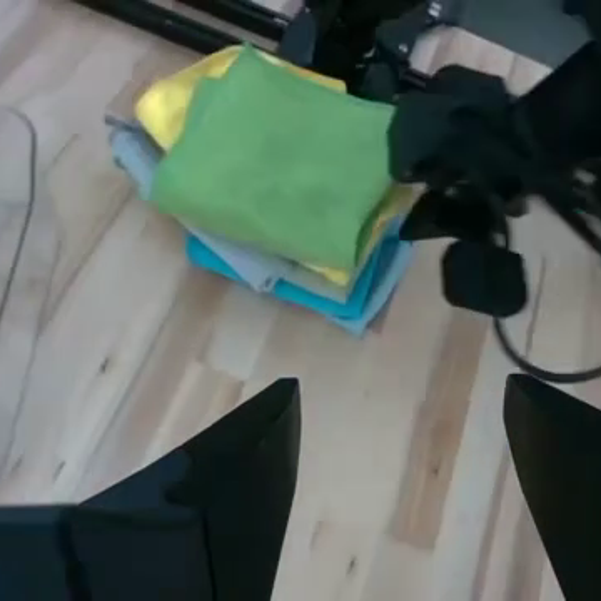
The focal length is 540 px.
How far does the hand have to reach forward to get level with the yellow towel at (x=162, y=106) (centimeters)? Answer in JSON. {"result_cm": 32.0}
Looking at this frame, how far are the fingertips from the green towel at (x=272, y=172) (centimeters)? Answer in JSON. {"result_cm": 29.8}
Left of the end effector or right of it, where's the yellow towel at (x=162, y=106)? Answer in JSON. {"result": "left"}
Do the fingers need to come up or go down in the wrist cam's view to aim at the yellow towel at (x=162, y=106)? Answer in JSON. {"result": "up"}
